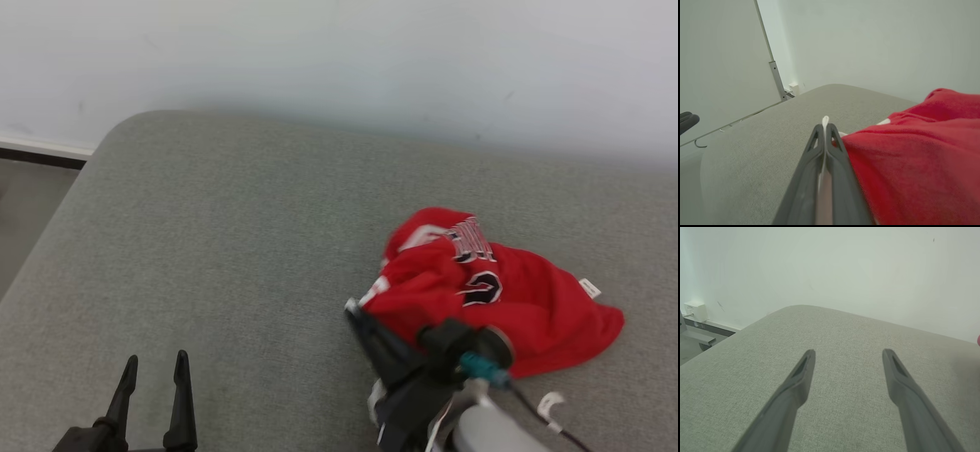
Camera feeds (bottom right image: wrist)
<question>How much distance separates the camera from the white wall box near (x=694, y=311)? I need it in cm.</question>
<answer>~87.5 cm.</answer>
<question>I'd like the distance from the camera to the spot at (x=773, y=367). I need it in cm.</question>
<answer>~27.2 cm.</answer>
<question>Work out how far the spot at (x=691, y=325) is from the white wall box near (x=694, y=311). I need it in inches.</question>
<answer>~4.2 in.</answer>
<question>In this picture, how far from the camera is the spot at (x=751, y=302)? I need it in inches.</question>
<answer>~31.1 in.</answer>
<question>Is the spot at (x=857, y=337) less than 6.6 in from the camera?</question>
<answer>Nope.</answer>
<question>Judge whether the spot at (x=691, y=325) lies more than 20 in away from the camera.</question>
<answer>Yep.</answer>
